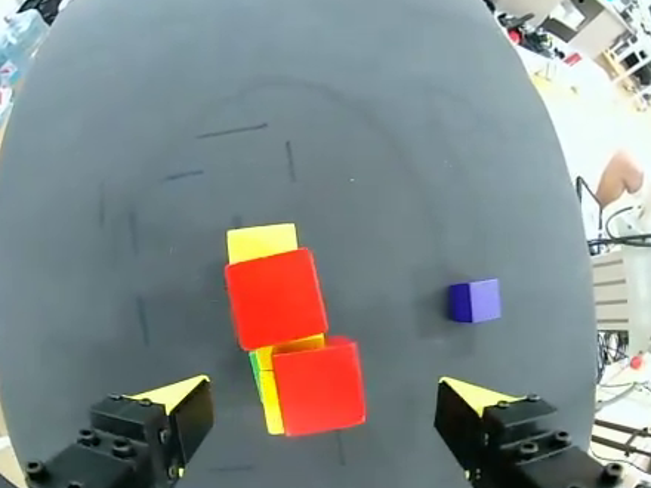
Query: From the camera's view, is it untrue that the red cube near (x=275, y=302) is not to the left of the purple cube near (x=474, y=299)?
Result: Yes
Query: Sweeping your gaze from the left side of the picture, which of the red cube near (x=275, y=302) or the purple cube near (x=474, y=299) would you notice later?
Result: The purple cube
